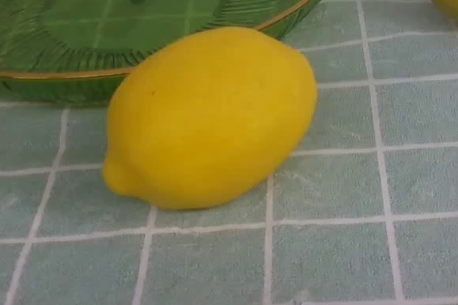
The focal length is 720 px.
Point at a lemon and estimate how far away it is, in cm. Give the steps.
Location: (210, 118)
Opposite edges: (107, 112), (310, 124)
Size in the image = sqrt((310 - 107)**2 + (124 - 112)**2) = 203 px
Real size ~ 7.7 cm
Depth = focal length * real size / size in the image = 720 * 7.7 / 203 = 27.3 cm
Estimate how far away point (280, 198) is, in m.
0.295
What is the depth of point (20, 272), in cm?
27.6
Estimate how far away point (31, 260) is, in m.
0.280
